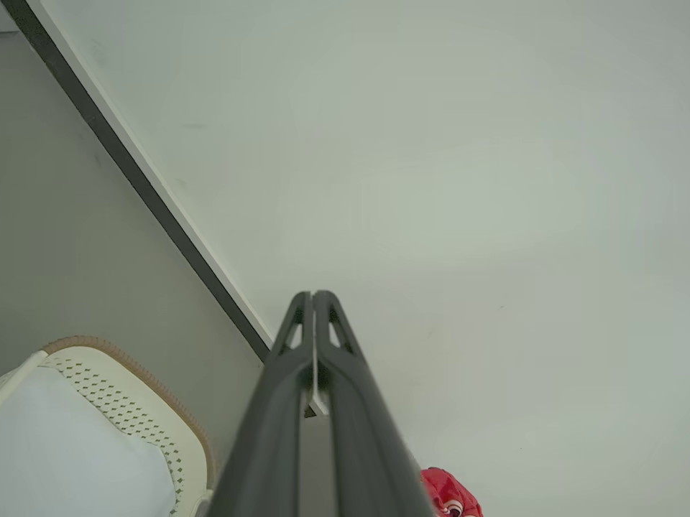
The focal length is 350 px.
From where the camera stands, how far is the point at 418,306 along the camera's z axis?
800 millimetres

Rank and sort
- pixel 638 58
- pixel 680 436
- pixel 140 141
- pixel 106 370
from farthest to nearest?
pixel 680 436 → pixel 140 141 → pixel 638 58 → pixel 106 370

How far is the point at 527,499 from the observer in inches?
46.22

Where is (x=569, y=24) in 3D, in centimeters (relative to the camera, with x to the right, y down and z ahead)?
(32.3, -33.7, 53.5)

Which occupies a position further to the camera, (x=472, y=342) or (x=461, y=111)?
(x=472, y=342)

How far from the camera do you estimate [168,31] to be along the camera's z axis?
1.781ft

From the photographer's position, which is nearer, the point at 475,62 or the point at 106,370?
the point at 106,370

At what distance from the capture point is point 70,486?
0.347 meters

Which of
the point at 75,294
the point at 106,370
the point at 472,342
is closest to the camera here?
the point at 106,370

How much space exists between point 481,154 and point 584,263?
31.7 cm

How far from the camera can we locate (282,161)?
0.647 meters

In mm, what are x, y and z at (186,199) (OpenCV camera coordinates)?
(-323, -122, 689)

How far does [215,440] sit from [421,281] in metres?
0.538

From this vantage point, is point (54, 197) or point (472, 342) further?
point (472, 342)

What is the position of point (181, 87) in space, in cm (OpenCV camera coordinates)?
(-28.2, -29.8, 58.4)

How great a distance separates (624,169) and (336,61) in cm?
51.9

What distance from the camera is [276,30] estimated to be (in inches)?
21.45

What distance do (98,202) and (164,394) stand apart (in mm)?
390

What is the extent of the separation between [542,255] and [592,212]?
0.366ft

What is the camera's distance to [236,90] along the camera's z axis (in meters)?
0.587

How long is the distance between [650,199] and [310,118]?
612mm

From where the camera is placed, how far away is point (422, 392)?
938 millimetres

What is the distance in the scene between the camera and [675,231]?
68.2 centimetres
